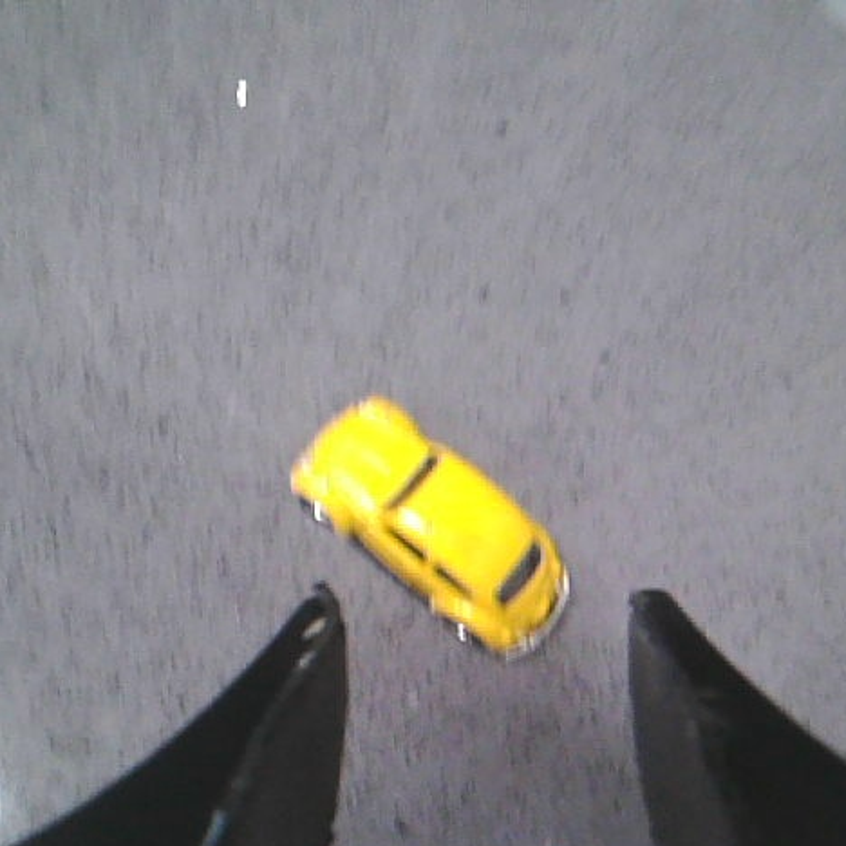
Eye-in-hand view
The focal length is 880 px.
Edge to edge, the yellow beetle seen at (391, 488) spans 0.047 m.
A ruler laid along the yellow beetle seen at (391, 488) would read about 0.111 m.
